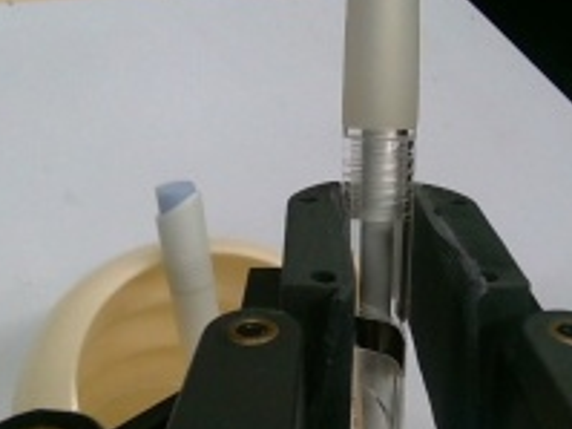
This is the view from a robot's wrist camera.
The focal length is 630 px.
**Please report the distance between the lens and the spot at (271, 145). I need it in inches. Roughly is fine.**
14in

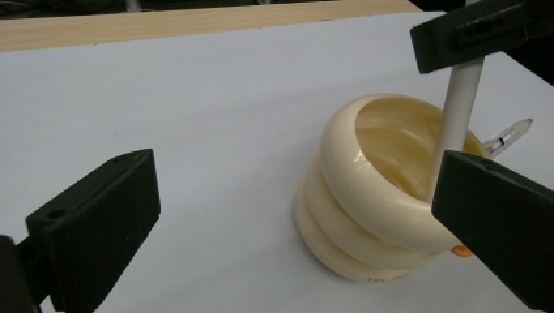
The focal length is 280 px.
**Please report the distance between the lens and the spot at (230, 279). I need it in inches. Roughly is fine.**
7in

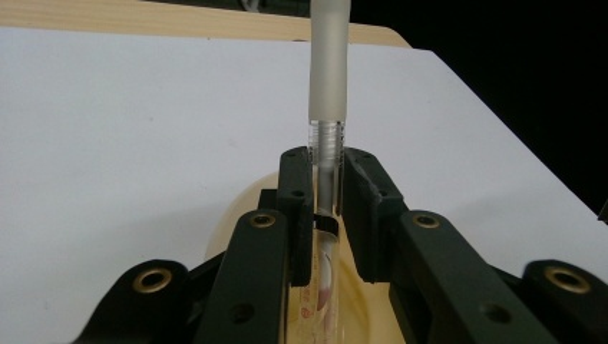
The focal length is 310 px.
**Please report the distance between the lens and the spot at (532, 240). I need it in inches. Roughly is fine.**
13in

